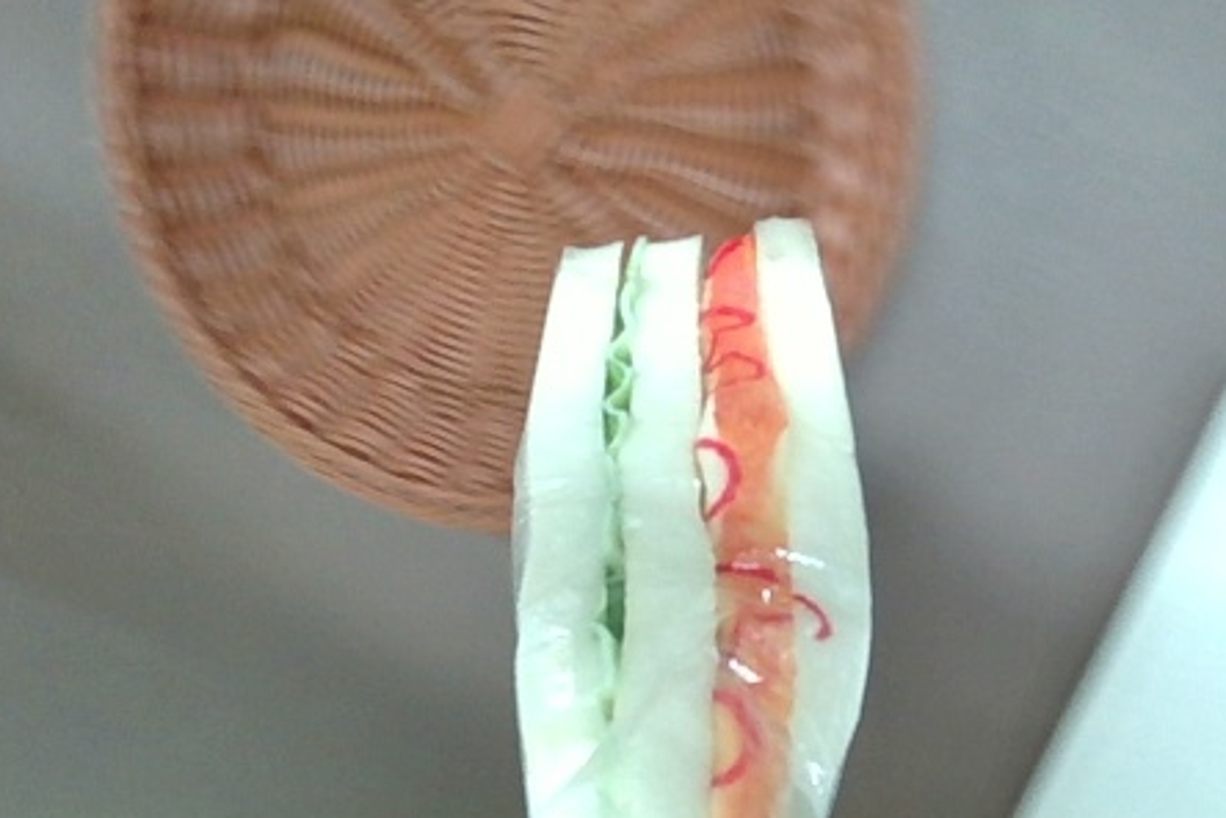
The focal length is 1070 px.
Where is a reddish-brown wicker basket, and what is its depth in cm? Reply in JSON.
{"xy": [410, 64], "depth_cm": 40.3}
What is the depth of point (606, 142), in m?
0.399
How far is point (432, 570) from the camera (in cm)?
46.3
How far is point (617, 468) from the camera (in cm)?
16.6
